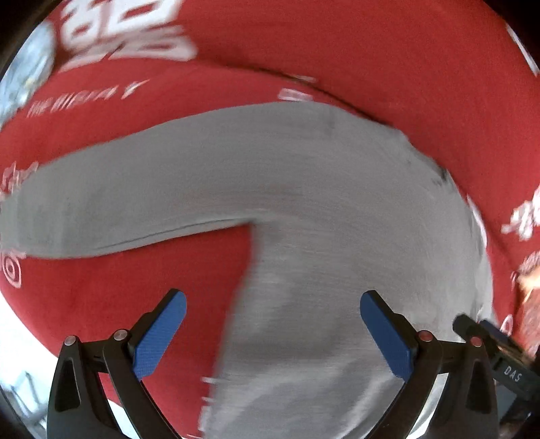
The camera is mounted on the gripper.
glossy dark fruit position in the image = Glossy dark fruit not visible.
pixel (261, 299) range from camera = 16.4 cm.
